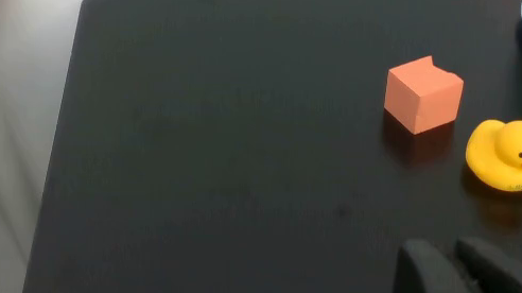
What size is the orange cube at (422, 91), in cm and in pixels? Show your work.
Physical size ≈ 5.4 cm
Opposite edges: (413, 62), (434, 126)
Apparent size = sqrt((434 - 413)^2 + (126 - 62)^2) = 67 px
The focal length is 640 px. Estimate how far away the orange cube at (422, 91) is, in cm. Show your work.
Distance = focal length * physical size / apparent size = 640 * 5.4 / 67 = 51.6 cm
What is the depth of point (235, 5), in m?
0.655
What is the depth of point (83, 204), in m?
0.465
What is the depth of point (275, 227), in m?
0.434
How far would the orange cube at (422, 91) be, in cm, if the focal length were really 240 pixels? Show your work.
Distance = focal length * physical size / apparent size = 240 * 5.4 / 67 = 19.3 cm
